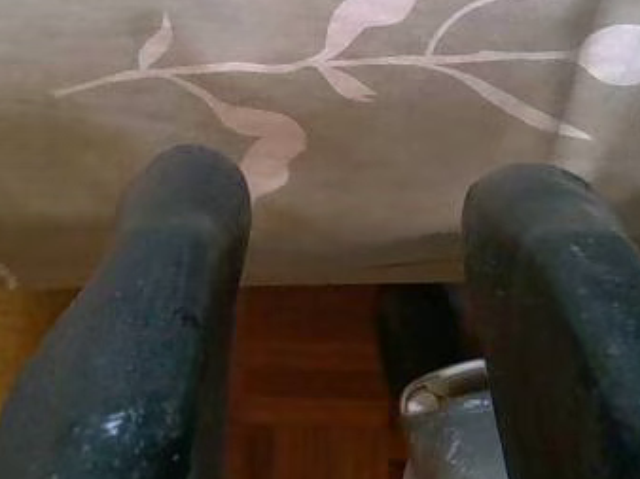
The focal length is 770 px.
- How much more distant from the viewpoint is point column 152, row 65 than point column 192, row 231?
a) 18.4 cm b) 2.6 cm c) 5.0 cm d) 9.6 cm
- a) 18.4 cm
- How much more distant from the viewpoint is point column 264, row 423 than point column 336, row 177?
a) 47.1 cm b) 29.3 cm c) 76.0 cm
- a) 47.1 cm
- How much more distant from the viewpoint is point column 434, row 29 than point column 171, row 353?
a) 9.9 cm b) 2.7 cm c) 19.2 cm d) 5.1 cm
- c) 19.2 cm
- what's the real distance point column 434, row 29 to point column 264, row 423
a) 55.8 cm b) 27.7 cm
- a) 55.8 cm
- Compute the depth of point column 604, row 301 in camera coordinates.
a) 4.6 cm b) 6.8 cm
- b) 6.8 cm
